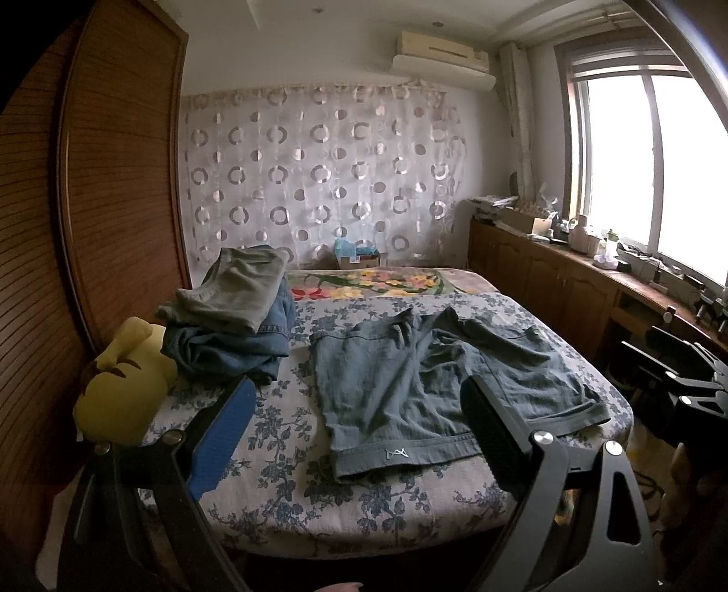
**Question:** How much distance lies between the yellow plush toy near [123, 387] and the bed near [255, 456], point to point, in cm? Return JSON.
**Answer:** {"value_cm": 37}

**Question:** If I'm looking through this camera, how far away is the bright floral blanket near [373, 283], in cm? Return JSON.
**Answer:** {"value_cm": 142}

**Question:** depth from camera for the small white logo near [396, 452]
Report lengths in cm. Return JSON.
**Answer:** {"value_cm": 24}

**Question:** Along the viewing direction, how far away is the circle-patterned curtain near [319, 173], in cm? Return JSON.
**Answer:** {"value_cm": 190}

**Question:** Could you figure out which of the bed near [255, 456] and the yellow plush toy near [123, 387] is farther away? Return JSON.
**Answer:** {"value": "yellow plush toy"}

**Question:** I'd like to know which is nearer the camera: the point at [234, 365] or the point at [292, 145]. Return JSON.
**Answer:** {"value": "point at [234, 365]"}

